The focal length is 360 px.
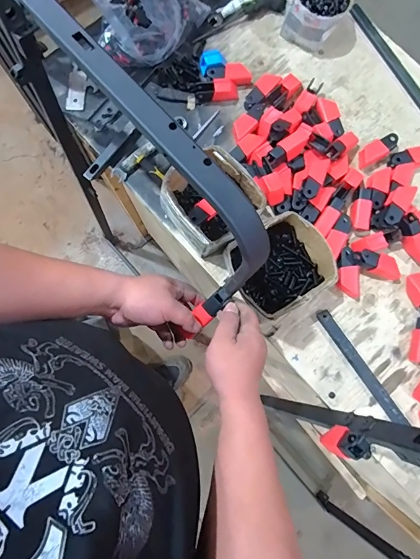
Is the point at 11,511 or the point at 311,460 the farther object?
the point at 311,460

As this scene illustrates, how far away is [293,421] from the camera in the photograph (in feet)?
4.429

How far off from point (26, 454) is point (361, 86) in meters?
0.834

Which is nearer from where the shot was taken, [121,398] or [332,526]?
[121,398]

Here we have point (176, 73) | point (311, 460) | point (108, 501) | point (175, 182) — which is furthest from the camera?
point (311, 460)

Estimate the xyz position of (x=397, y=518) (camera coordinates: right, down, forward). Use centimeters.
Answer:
(55.8, 71.0, 115.0)

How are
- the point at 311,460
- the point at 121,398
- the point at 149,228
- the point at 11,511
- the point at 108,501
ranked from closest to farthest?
the point at 11,511, the point at 108,501, the point at 121,398, the point at 149,228, the point at 311,460

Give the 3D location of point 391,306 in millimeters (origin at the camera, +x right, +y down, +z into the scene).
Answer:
(329, 47, 671)

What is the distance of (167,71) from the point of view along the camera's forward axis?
0.708m

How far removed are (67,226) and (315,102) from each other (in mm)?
1121

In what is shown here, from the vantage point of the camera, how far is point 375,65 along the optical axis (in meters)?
0.737

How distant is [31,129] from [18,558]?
1.634m

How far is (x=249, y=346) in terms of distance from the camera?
18.12 inches

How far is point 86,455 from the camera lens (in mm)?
264

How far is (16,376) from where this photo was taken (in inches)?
11.05

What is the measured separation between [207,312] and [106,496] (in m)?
0.284

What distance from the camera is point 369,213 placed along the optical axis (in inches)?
26.05

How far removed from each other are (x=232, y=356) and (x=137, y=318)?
0.126m

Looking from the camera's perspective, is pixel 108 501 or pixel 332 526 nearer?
pixel 108 501

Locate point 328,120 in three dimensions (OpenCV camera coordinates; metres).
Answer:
(0.228, -0.309, 0.685)

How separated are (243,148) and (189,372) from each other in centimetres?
93.1

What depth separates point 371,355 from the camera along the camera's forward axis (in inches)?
25.69

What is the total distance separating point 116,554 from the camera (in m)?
0.239
